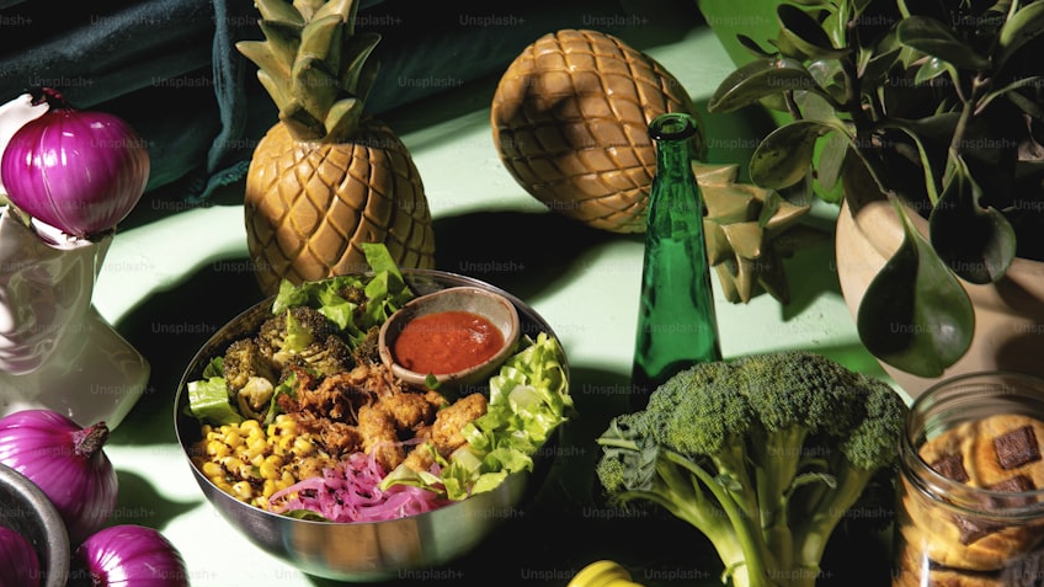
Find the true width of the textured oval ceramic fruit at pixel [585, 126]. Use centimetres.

14

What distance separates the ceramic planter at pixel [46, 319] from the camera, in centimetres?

111

